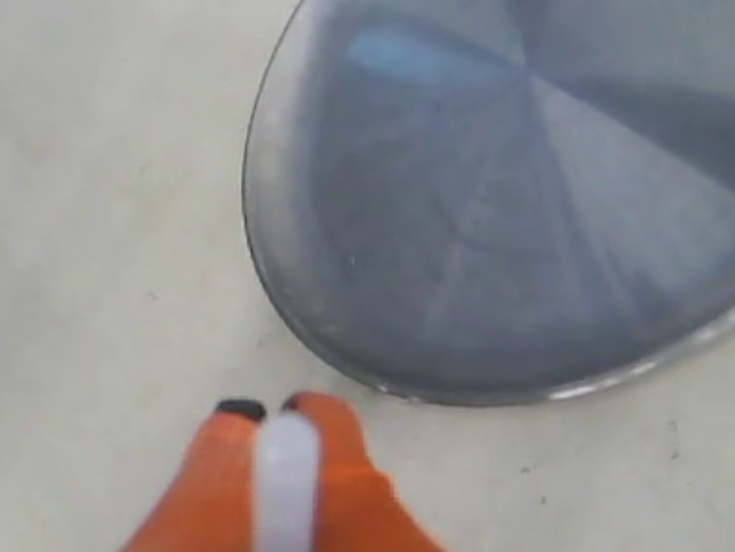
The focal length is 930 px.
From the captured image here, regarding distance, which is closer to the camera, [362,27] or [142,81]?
[362,27]

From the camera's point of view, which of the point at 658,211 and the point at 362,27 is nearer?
the point at 658,211

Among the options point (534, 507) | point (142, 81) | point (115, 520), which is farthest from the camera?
point (142, 81)

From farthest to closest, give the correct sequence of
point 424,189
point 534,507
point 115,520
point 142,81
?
point 142,81
point 115,520
point 424,189
point 534,507

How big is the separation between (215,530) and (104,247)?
16.85 inches

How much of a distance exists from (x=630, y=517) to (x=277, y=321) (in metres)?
0.166

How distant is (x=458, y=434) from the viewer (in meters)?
0.318

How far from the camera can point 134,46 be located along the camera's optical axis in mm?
559

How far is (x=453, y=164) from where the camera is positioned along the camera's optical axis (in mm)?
361

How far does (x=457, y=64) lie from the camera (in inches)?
15.00

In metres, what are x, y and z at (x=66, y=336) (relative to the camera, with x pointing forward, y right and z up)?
(0.481, -0.158, -0.032)

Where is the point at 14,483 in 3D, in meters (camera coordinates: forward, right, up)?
(0.460, -0.177, -0.104)

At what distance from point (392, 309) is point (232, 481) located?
0.834 feet

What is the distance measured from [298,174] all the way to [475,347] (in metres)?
0.127

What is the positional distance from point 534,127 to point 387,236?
69 millimetres

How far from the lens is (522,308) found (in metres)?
0.317

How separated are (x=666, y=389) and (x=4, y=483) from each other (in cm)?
33.3

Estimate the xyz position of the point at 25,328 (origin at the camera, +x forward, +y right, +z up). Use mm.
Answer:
(509, -191, -30)

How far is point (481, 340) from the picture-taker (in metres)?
0.319

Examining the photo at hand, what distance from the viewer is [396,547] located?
84mm

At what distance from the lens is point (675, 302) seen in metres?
0.282

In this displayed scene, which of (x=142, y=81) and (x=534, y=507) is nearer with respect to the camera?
(x=534, y=507)

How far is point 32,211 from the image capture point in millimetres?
556
